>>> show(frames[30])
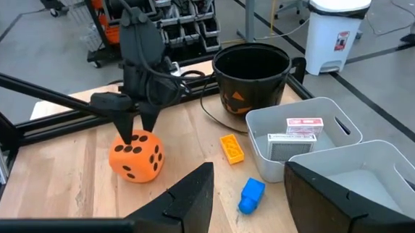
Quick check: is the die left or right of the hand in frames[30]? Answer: left
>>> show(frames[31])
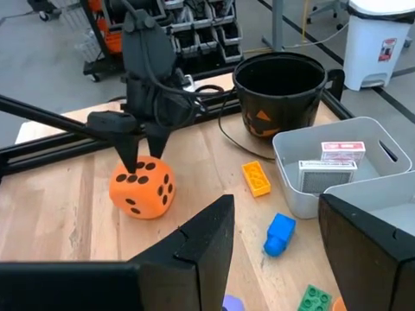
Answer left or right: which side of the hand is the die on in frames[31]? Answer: left
